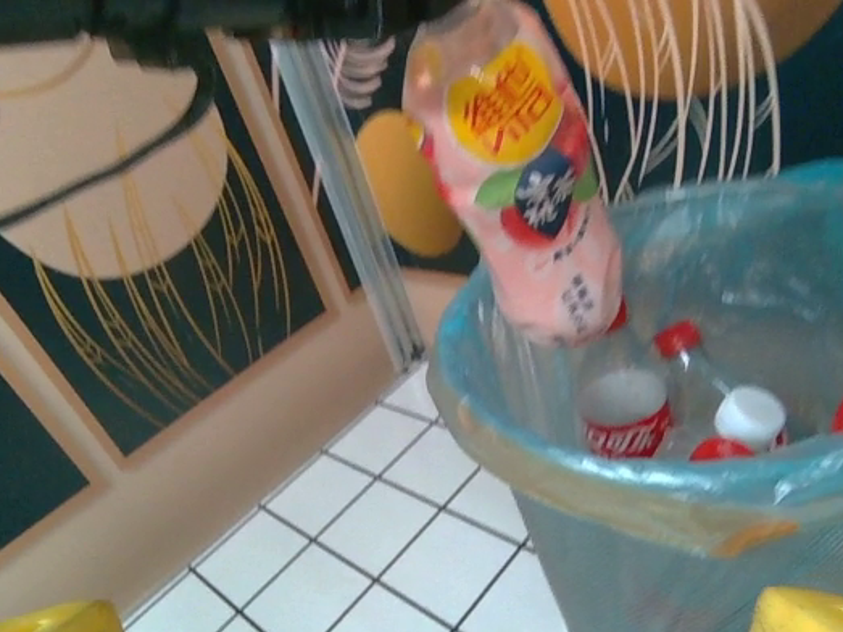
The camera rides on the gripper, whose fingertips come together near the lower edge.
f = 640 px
axial distance tip to the bin at (710,516) = 11.8 cm
fingertip-to-bin at (710,516) lateral offset = 10.3 cm right
